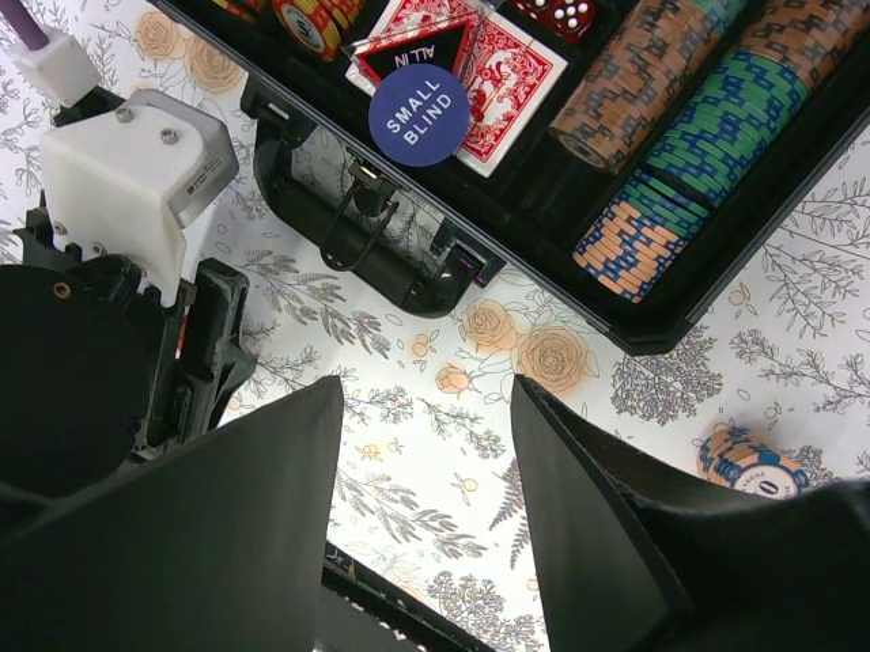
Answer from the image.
to reach the red die do the jaws go right?
a. No b. Yes
Answer: b
Would the gripper still be short of the blue round button after advancing 70 mm in the direction it points?
a. Yes b. No
Answer: a
lateral offset of the blue round button from the gripper fingers?
Answer: 3 mm to the left
remaining TCP advance to the red die?
a. 183 mm b. 90 mm
Answer: a
